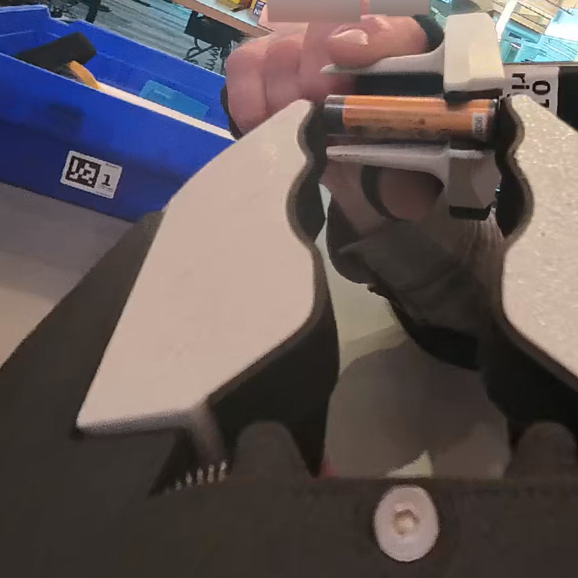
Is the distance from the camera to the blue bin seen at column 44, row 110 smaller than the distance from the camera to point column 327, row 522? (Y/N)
N
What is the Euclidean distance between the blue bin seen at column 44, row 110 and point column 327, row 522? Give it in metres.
About 0.449 metres apart.
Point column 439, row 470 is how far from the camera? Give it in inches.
Roughly 14.5 inches from the viewpoint.
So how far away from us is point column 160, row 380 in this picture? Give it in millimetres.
It's roughly 75 millimetres from the lens.
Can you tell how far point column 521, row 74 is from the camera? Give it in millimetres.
It's about 236 millimetres away.
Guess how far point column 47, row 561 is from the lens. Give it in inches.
Point column 47, row 561 sits about 2.5 inches away.
